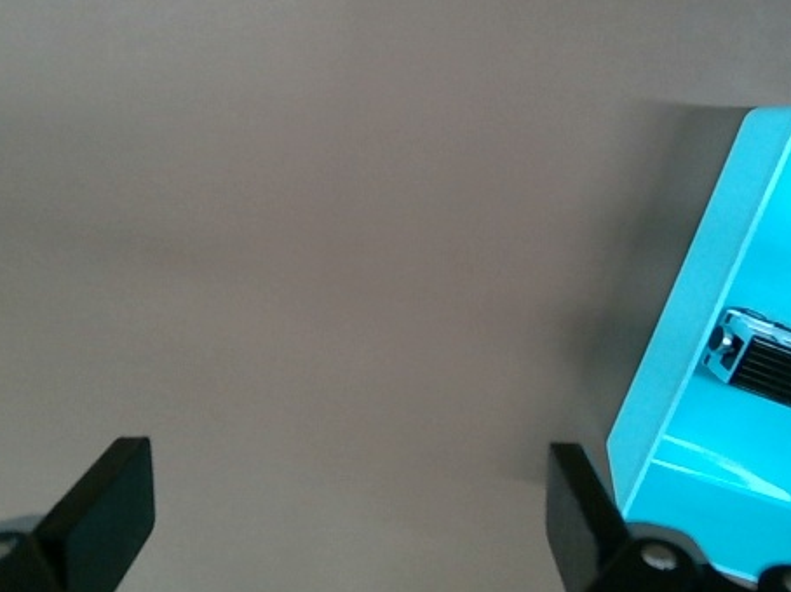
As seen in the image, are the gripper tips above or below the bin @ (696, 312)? below
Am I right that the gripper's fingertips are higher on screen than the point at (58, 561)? yes
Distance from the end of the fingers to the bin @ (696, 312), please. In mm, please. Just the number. 341
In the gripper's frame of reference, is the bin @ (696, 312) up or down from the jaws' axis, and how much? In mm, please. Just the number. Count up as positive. -37
